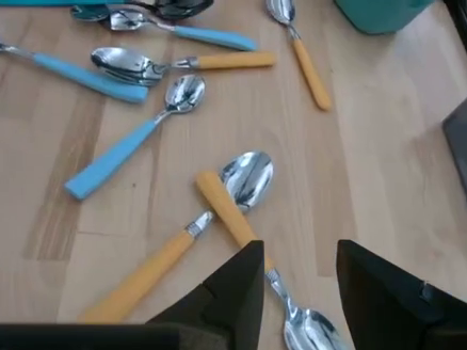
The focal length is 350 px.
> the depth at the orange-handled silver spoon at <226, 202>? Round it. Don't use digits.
twenty-seven centimetres
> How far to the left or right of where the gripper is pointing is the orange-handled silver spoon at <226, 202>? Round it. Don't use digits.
four centimetres to the left
